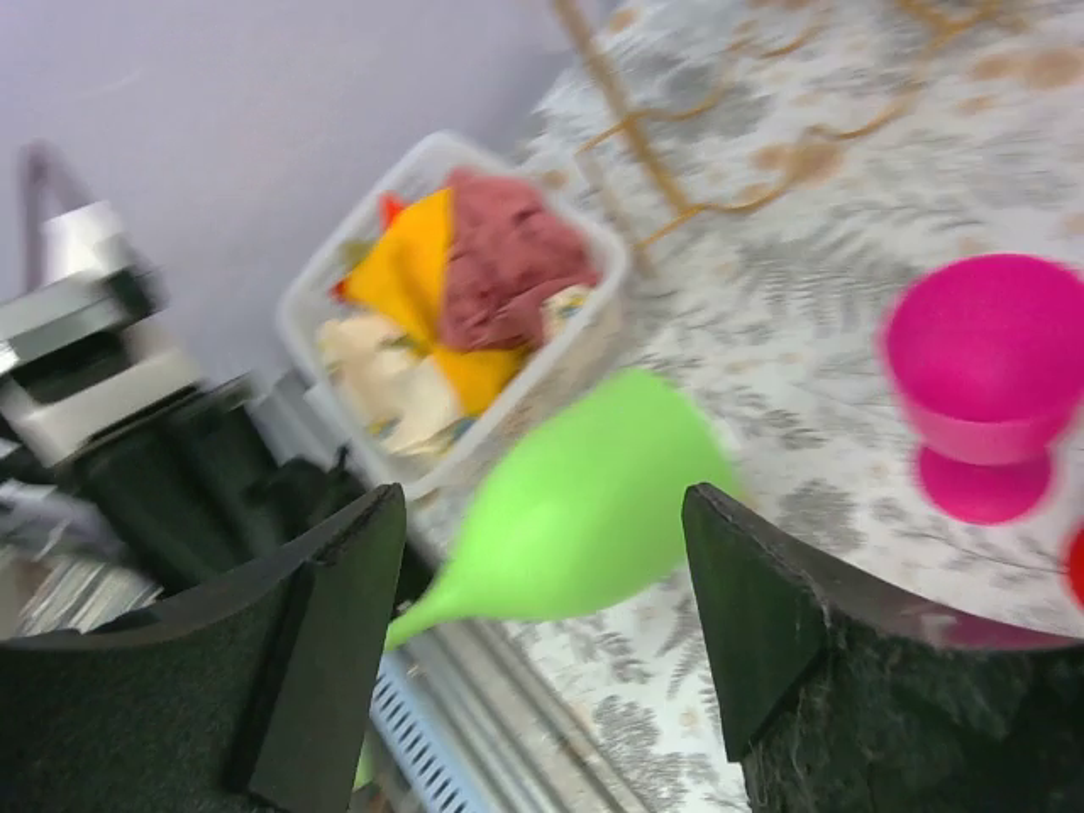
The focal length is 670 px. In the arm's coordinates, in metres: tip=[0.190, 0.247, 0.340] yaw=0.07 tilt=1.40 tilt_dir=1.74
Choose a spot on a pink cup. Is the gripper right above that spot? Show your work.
Pink cup: at (984, 337)
Spot straight below the gripper: (821, 671)
Error right in the image: about 0.125 m
Error up in the image: about 0.139 m
Image right, in the arm's axes = (cos(yaw), sin(yaw)) = (cos(0.07), sin(0.07)) = (0.998, 0.070)
Image up, in the arm's axes = (-sin(yaw), cos(yaw)) = (-0.070, 0.998)
Move = error right * image right + error up * image up = 0.125 * (0.998, 0.070) + 0.139 * (-0.070, 0.998) = (0.115, 0.147) m
Target = tip + move = (0.190, 0.247) + (0.115, 0.147) = (0.305, 0.394) m
Length of the move = sqrt(0.115^2 + 0.147^2) = 0.187 m
Lined up (within 0.02 m)? 0.187 >= 0.02, so no
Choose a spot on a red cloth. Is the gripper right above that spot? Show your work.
Red cloth: at (517, 254)
Spot straight below the gripper: (821, 671)
Error right in the image: about -0.156 m
Error up in the image: about 0.313 m
Image right, in the arm's axes = (cos(yaw), sin(yaw)) = (cos(0.07), sin(0.07)) = (0.998, 0.070)
Image up, in the arm's axes = (-sin(yaw), cos(yaw)) = (-0.070, 0.998)
Move = error right * image right + error up * image up = -0.156 * (0.998, 0.070) + 0.313 * (-0.070, 0.998) = (-0.178, 0.301) m
Target = tip + move = (0.190, 0.247) + (-0.178, 0.301) = (0.012, 0.548) m
Length of the move = sqrt((-0.178)^2 + 0.301^2) = 0.350 m
Lined up (within 0.02 m)? 0.350 >= 0.02, so no
